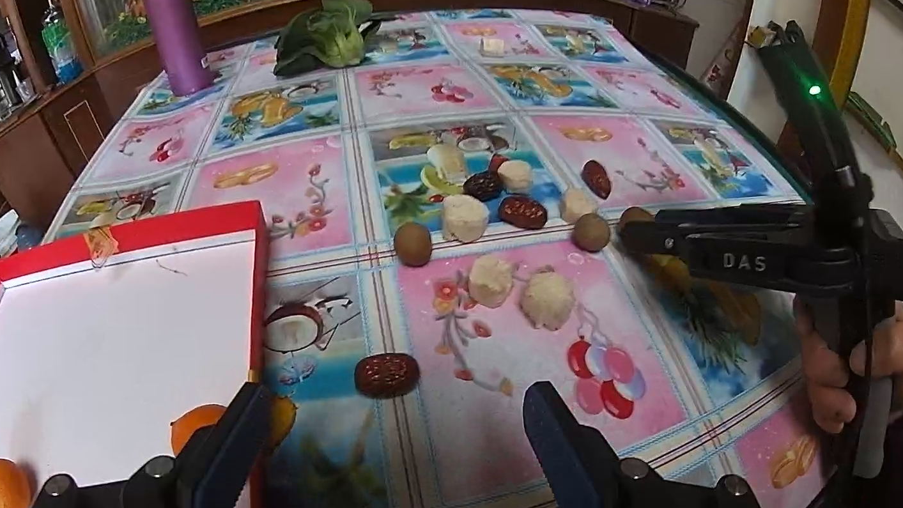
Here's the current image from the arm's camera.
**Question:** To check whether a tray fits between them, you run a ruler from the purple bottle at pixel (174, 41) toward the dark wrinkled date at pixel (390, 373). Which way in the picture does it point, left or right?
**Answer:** Right

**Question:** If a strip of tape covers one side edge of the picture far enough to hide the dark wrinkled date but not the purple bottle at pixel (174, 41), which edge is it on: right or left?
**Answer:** Right

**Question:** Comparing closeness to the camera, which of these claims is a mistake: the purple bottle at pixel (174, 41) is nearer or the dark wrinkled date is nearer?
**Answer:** The purple bottle is nearer

